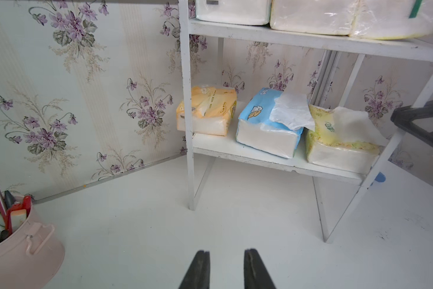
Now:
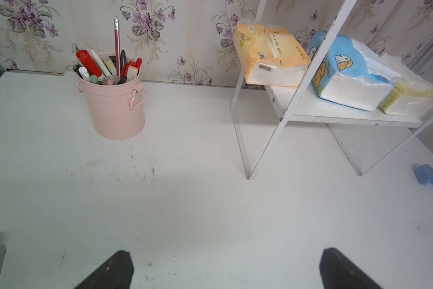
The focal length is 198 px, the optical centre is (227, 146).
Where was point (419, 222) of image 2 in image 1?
[380, 228]
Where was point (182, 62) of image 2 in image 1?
[102, 157]
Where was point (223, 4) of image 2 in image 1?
[126, 92]
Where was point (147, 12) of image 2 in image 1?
[41, 128]
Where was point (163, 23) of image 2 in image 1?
[65, 131]
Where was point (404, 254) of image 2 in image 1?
[379, 276]
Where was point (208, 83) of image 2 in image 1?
[141, 165]
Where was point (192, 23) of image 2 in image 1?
[99, 119]
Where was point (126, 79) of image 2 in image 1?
[10, 231]
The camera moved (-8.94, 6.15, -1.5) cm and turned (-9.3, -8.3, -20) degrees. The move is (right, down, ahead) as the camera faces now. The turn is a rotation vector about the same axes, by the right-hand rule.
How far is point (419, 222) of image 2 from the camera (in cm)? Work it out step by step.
Same point in image 1: (380, 228)
Lens distortion: small, but non-square pixels can throw off triangulation
Depth ~ 42.8 cm
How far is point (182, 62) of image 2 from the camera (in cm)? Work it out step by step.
Same point in image 1: (102, 157)
Lens distortion: small, but non-square pixels can throw off triangulation
Depth ~ 52.9 cm
